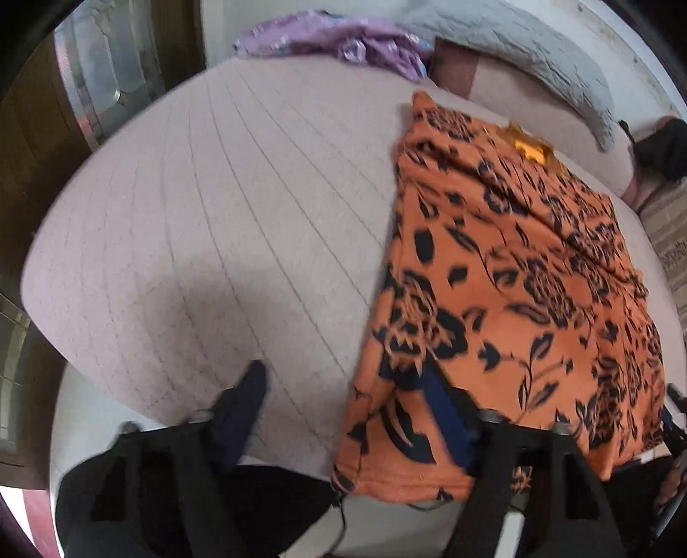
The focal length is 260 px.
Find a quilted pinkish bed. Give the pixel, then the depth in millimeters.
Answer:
[223,206], 181 millimeters

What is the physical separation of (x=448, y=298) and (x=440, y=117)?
225 millimetres

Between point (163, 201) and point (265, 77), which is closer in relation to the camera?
point (163, 201)

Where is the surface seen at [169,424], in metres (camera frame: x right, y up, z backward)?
(-0.097, -0.072, -0.111)

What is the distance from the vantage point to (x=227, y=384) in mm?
127

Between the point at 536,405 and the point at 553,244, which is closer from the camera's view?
the point at 536,405

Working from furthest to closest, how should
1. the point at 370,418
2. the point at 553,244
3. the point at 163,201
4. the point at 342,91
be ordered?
the point at 342,91
the point at 553,244
the point at 163,201
the point at 370,418

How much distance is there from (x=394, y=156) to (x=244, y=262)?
0.185 metres

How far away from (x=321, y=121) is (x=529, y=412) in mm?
348

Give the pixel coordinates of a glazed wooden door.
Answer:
(98,81)

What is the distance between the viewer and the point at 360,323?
153mm

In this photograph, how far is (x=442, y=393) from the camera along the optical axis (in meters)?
0.088

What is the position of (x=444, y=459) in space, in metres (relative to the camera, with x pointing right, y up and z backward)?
(0.057, -0.092, -0.119)

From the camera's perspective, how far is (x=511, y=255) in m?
0.188

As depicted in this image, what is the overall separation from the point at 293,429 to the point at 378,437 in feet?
0.145

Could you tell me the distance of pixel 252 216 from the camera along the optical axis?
179 millimetres

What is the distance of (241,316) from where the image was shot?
0.146 metres

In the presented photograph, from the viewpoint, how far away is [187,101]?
0.942 ft

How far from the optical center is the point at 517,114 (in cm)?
43.6
